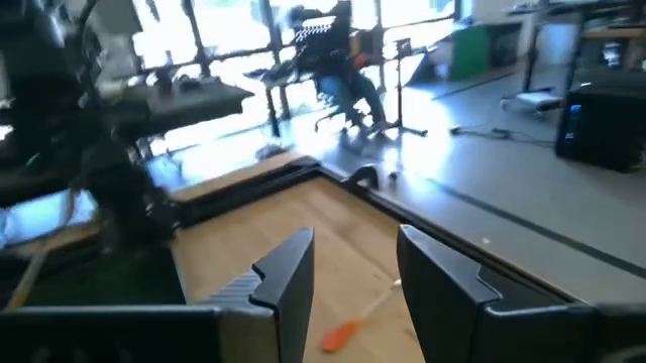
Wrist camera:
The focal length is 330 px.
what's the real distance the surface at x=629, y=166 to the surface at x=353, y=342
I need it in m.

2.81 m.

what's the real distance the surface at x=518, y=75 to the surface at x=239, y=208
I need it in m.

5.22 m.

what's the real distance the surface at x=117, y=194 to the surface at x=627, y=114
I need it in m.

2.87 m.

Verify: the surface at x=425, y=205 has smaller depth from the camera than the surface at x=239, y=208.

No.

